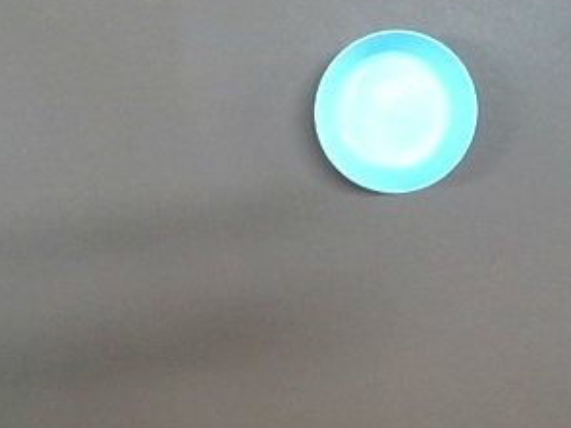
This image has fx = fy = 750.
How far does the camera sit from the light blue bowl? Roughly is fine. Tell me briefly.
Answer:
59 cm.
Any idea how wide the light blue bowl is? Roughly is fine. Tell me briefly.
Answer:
I'd estimate 12 cm.
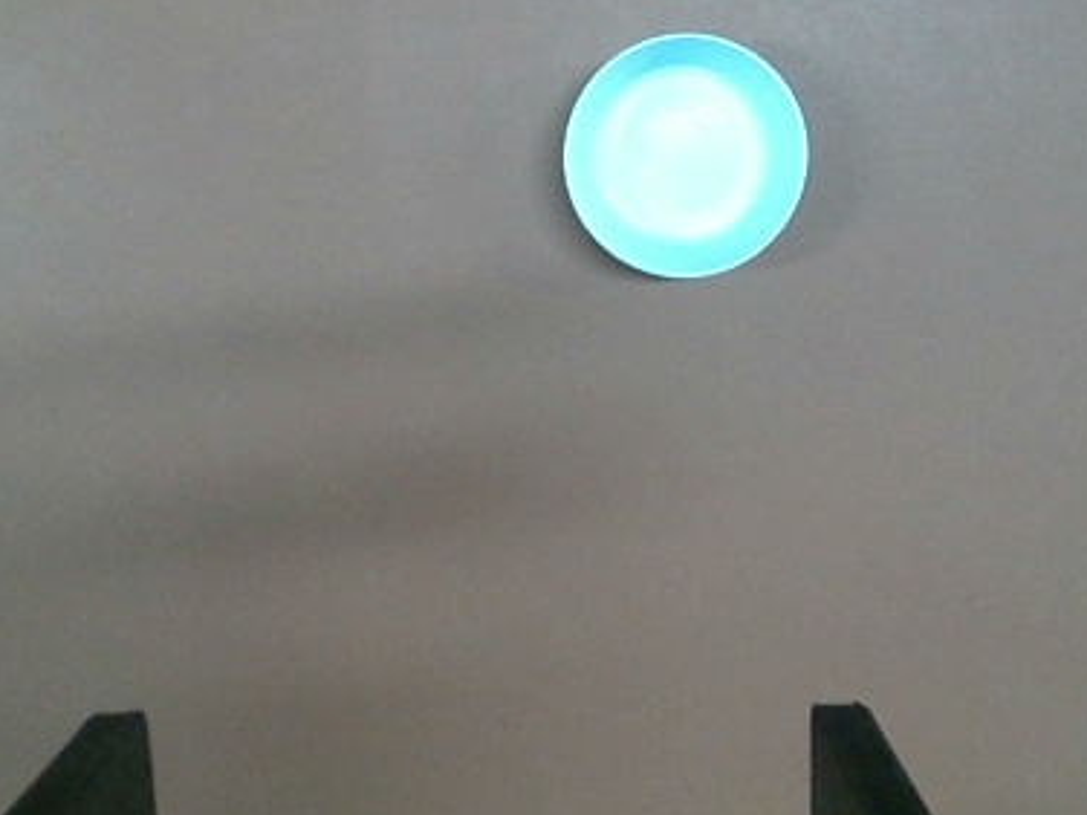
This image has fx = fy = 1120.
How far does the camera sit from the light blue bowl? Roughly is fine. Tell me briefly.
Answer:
59 cm.
